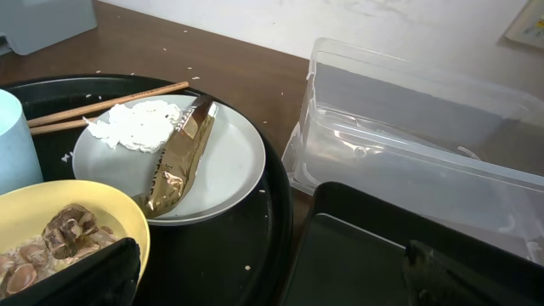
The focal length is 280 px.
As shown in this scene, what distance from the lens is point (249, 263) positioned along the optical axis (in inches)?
9.24

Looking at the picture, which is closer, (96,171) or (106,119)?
(96,171)

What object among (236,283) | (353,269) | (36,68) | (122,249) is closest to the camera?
(122,249)

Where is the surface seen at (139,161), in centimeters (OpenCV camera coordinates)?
(-13.5, 1.0, 28.7)

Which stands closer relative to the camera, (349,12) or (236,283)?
(236,283)

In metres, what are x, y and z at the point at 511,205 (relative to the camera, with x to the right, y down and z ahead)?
(0.256, 0.056, 0.289)

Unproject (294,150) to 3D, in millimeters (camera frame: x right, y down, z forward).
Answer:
(30, -3, 331)

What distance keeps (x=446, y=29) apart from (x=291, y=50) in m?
0.29

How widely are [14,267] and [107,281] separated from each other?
0.556ft

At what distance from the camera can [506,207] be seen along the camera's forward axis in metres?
0.29

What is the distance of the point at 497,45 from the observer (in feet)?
1.66

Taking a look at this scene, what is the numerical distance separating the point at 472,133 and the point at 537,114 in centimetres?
7.5

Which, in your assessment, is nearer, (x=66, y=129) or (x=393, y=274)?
(x=393, y=274)

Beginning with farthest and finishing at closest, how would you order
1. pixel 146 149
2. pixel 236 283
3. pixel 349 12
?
pixel 349 12 → pixel 146 149 → pixel 236 283

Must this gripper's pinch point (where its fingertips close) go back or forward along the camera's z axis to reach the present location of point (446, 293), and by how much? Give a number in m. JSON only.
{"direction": "back", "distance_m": 0.023}

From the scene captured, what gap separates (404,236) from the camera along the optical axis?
0.900ft

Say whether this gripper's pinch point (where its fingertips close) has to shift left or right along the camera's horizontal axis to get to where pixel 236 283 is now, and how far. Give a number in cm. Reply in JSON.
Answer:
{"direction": "left", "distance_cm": 2.6}

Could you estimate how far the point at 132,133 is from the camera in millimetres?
305

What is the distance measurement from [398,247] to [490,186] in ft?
0.35

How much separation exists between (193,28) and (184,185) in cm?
44.7

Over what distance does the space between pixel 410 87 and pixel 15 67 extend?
538 mm

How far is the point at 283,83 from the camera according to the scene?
488 millimetres

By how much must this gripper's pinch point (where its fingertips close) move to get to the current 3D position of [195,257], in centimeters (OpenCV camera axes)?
(-6.1, 5.3, 13.5)

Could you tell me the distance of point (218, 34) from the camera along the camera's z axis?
583 mm

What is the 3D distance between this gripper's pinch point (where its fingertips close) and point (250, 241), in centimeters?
16.3

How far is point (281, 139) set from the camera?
0.37 metres

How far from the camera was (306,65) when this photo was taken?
563 mm
